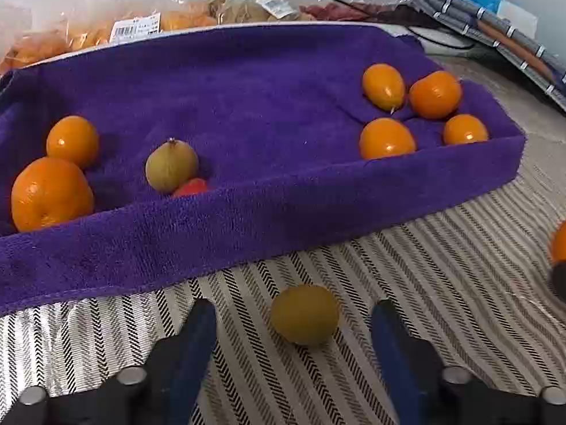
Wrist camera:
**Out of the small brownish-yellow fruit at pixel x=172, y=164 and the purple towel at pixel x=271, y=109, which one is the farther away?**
the purple towel

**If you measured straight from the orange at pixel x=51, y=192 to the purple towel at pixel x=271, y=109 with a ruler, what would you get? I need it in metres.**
about 0.155 m

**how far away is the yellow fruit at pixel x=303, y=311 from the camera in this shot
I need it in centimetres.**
about 12.4 cm

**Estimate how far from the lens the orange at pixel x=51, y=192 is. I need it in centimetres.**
about 12.6 cm

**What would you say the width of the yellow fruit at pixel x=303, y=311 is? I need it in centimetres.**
about 2.5 cm

